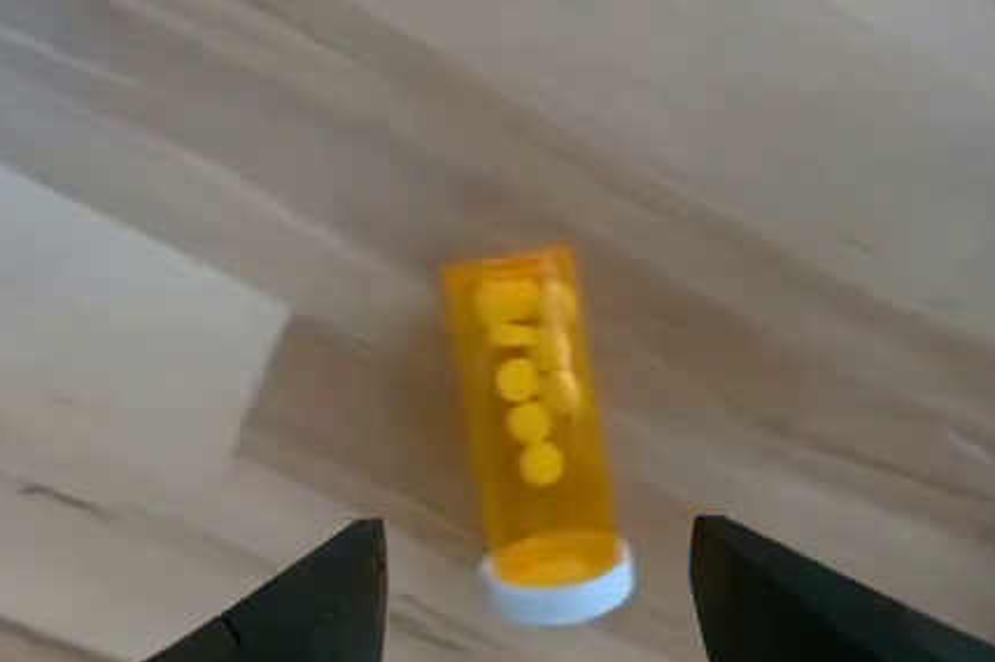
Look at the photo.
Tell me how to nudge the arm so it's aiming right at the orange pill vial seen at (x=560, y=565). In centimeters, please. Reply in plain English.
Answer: Adjust 0 centimetres to the right and 2 centimetres down.
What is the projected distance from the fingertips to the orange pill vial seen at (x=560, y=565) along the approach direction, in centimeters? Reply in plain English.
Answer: The orange pill vial seen at (x=560, y=565) is 2 centimetres ahead.
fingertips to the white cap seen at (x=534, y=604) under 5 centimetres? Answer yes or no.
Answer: yes
